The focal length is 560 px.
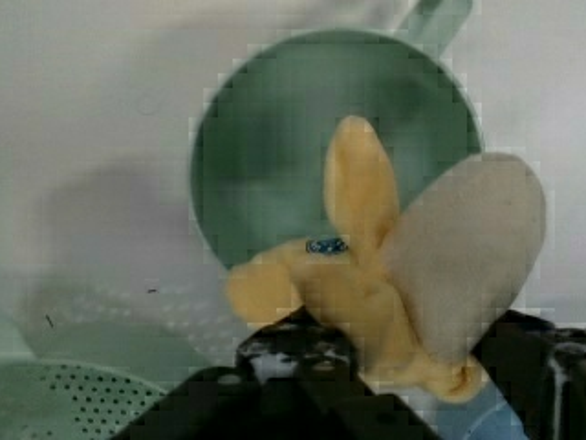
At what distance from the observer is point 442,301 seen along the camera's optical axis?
0.504 ft

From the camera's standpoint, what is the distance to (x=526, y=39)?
1.053ft

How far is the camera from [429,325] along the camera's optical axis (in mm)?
155

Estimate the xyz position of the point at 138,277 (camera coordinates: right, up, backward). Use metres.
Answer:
(-0.082, -0.030, -0.297)

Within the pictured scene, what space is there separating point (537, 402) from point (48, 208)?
10.42 inches

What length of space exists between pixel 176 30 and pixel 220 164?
0.087 m

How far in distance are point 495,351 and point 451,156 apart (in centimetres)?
16.2

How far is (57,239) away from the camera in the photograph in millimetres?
303

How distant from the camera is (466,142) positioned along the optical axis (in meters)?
0.294

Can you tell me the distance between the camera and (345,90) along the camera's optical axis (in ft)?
1.009

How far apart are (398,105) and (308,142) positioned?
5.2 centimetres

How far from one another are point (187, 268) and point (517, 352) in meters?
0.194

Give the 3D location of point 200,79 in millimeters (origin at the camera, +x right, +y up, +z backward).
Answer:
(-53, 80, -321)

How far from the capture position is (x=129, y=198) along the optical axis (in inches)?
12.07

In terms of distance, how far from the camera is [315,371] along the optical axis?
110 millimetres

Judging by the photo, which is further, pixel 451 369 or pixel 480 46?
pixel 480 46

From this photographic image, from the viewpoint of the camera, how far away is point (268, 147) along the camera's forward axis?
0.312 meters

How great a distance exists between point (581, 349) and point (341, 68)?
21.5 cm

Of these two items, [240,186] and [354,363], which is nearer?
[354,363]

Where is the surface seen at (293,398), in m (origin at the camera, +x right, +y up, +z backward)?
(0.000, -0.034, -0.108)

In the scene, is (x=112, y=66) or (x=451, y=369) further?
(x=112, y=66)
